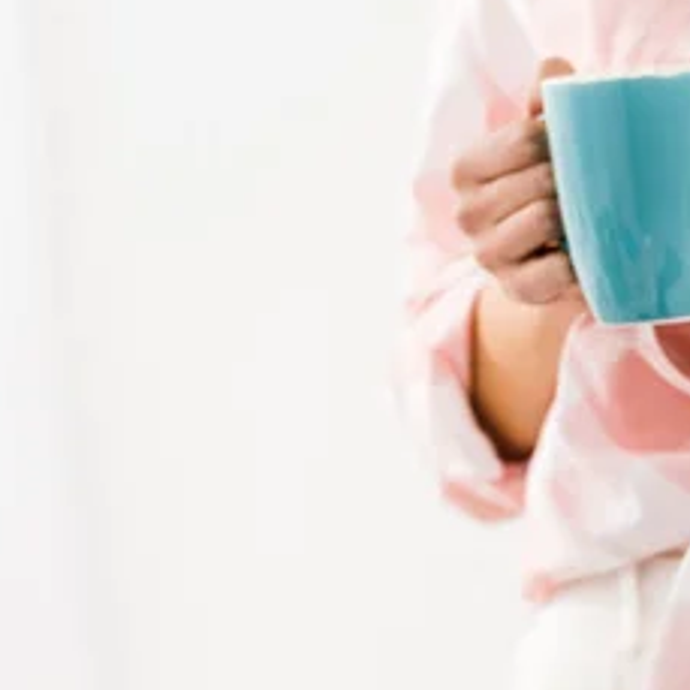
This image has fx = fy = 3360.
the teal ceramic mug distance to camera:
1.42 m.
